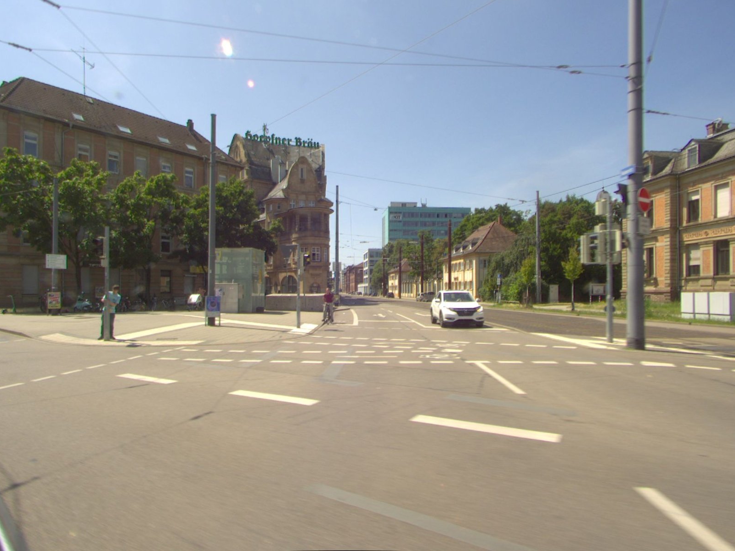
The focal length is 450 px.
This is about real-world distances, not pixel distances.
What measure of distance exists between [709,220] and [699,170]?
3.90m

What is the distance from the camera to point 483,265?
74.0 m

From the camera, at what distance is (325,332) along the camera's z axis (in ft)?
61.1

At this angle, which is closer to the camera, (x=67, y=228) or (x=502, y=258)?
(x=67, y=228)

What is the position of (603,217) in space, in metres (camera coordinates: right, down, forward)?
(6.85, -1.60, 13.52)

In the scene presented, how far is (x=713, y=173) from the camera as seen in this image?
1433 inches

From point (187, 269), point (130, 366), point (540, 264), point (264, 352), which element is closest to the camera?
point (130, 366)

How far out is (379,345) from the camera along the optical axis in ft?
44.3

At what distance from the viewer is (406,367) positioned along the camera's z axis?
354 inches

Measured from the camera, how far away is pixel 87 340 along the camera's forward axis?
14062 millimetres

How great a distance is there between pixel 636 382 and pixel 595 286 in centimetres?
4952

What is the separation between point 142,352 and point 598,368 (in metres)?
10.8

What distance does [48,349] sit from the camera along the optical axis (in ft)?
39.7

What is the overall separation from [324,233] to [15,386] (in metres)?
53.9

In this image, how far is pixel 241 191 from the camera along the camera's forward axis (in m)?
40.3

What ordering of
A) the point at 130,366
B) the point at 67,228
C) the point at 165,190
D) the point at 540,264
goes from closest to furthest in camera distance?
the point at 130,366 < the point at 67,228 < the point at 165,190 < the point at 540,264

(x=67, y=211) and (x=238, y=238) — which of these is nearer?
(x=67, y=211)

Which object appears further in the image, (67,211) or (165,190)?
(165,190)

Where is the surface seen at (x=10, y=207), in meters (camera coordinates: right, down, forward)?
(-24.13, -4.43, 29.37)

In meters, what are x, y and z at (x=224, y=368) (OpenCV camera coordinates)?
(-2.82, 1.77, 8.74)

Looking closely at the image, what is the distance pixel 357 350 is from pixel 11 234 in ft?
120

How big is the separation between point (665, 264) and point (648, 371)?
37.5 m

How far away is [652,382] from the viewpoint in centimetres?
744
